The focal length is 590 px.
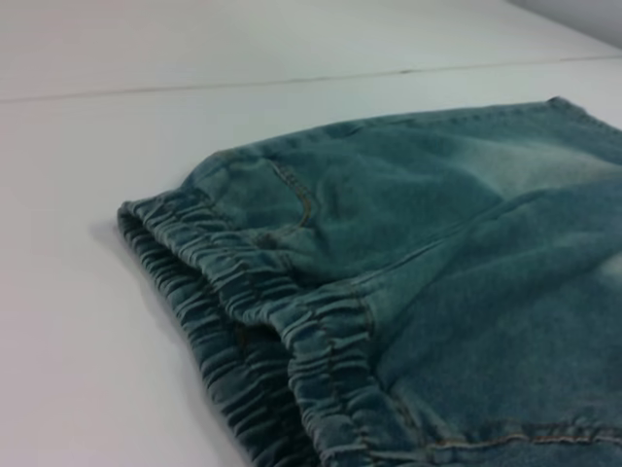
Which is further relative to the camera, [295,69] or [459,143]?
[295,69]

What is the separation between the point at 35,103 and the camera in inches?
16.23

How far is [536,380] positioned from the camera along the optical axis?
10.16 inches

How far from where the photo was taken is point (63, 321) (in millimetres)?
254

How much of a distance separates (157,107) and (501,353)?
0.30 metres

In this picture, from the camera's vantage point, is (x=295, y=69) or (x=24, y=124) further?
(x=295, y=69)

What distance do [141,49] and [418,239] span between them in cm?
33.3

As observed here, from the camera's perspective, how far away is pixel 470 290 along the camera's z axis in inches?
11.44

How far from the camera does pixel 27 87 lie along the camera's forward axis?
1.410 ft

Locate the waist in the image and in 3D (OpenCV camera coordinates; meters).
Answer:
(254,322), at (-0.021, 0.035, 0.239)

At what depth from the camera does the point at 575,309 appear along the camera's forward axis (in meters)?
0.30

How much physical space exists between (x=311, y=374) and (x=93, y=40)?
423 millimetres

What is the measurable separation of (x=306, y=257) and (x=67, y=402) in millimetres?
124

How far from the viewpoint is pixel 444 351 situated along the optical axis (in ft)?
0.85

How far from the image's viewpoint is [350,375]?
226mm

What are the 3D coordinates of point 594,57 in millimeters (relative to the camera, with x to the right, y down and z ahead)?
(397, -245, 820)

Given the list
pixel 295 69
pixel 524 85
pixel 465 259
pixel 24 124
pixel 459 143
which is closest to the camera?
pixel 465 259

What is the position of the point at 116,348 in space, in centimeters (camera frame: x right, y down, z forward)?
(-7.8, 4.7, 24.7)
